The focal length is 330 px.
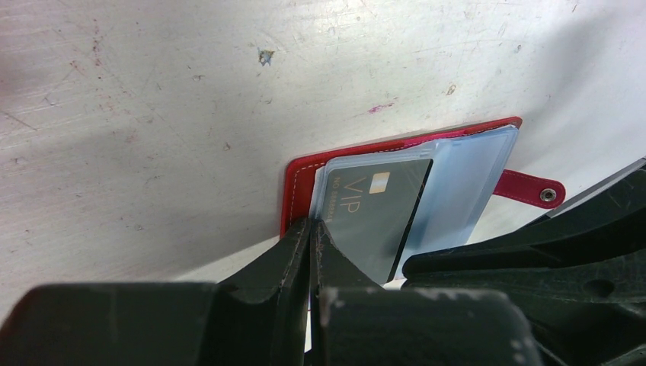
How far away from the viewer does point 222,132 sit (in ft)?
0.344

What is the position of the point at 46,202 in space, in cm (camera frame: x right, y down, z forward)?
(-7.6, 0.4, 8.9)

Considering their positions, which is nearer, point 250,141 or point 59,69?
point 59,69

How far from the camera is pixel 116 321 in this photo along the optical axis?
0.101 ft

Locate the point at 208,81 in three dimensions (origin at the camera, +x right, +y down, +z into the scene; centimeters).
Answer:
(-3.2, -3.0, 9.3)

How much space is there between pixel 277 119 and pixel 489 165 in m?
0.152

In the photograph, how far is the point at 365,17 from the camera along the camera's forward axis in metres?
0.107

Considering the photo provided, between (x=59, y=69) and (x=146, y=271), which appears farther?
(x=146, y=271)

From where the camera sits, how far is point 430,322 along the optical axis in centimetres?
3.1

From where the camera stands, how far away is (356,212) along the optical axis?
0.524 feet

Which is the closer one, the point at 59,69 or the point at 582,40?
the point at 59,69

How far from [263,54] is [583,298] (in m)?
0.153

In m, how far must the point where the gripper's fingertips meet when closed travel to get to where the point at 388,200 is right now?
0.045

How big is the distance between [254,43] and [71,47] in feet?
0.143

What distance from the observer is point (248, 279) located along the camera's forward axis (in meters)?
0.079

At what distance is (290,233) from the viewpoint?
0.120 metres

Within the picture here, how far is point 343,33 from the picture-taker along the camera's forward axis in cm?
10.6

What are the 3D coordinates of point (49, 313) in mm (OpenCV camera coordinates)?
(-26, 12, 31)

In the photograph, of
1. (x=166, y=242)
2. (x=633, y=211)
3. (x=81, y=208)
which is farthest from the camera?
(x=633, y=211)

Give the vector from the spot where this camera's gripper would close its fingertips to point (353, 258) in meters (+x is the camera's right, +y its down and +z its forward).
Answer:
(0.022, 0.022, 0.030)

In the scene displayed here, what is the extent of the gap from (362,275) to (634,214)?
0.462 feet

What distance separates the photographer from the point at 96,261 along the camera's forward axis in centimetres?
10.9

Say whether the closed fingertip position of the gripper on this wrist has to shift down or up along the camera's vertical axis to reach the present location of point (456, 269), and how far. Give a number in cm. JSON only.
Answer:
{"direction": "down", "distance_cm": 2.6}

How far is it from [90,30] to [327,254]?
0.266 ft

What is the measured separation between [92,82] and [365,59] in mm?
83

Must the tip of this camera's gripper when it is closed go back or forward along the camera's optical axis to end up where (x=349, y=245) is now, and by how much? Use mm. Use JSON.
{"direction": "forward", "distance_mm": 21}

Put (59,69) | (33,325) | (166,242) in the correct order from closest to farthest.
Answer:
(33,325)
(59,69)
(166,242)
